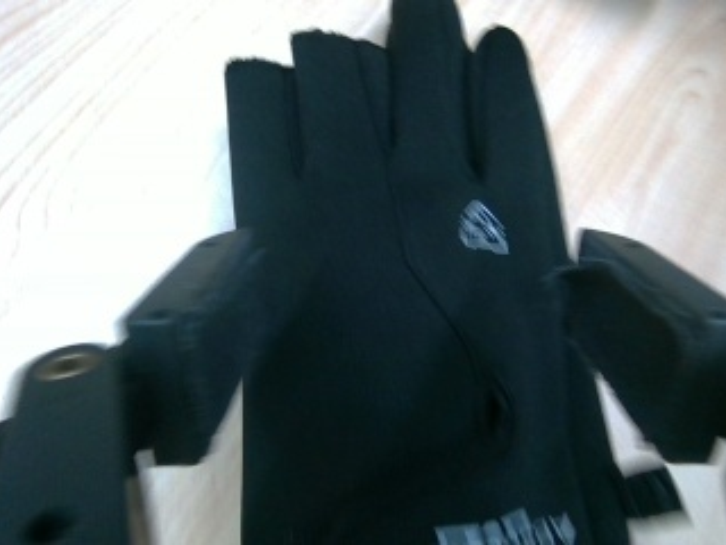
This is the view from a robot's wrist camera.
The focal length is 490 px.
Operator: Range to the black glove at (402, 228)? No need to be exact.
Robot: 6 in.
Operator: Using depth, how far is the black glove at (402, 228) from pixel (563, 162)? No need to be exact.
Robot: 3 in.
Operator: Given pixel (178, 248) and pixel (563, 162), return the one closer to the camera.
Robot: Pixel (178, 248).
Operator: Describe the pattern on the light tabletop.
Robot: Wood grain
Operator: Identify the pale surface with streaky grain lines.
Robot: It is a light wooden tabletop.
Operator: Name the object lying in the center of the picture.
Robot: A black glove
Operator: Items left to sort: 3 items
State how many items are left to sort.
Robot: There are 3 items left to sort.
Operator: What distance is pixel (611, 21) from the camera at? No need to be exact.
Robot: 8 in.
